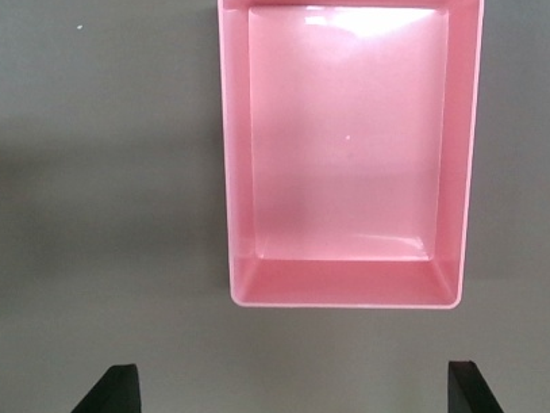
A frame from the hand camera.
Query: How far back from the lens is the point at 66,11? Round it. Say it as you would aloud.
Result: Fifty-nine centimetres
Query: So which is further, the point at 315,406 or the point at 541,274?
Result: The point at 315,406
Query: checking depth order, the point at 173,48 or the point at 152,285 nearer the camera?
Result: The point at 173,48
Query: Where along the depth axis is the point at 23,222, counting from the camera? Round it. Say it as you would aloud.
Result: Sixty-seven centimetres
Query: What's the distance to the point at 393,256 from the camera position? Round it. Say it as you would aloud.
Result: Sixty-three centimetres
